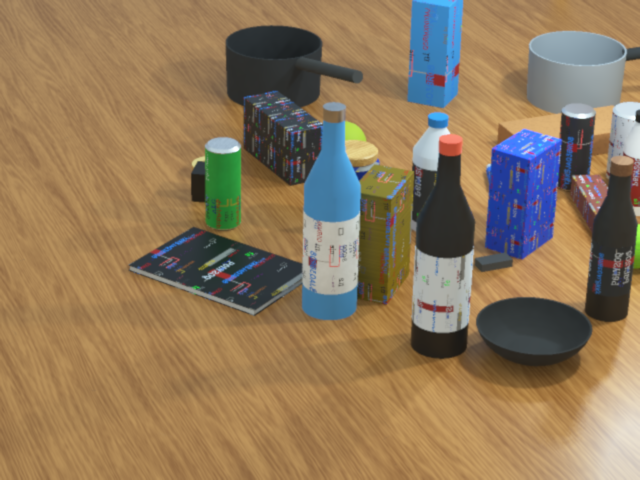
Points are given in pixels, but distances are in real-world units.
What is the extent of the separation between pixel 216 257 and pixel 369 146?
28.2 cm

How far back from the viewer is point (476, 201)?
281.3 cm

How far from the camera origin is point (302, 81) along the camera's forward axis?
10.210ft

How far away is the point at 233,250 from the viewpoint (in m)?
2.63

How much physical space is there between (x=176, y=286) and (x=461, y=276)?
439mm

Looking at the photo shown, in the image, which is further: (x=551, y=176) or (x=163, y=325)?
(x=551, y=176)

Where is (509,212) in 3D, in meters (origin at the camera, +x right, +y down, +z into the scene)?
(0.276, -0.040, 2.622)

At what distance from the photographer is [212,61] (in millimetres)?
3320

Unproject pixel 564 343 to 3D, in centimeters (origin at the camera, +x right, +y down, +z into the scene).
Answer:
(32.7, 13.9, 241.1)

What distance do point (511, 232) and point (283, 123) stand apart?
16.96 inches

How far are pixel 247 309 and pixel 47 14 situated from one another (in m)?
1.25

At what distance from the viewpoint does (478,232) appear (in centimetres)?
271.7

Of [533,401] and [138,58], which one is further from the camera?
[138,58]

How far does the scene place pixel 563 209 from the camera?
110.01 inches

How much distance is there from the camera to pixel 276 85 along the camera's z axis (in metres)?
3.10

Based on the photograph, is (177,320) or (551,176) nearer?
(177,320)

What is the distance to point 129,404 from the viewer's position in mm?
2268
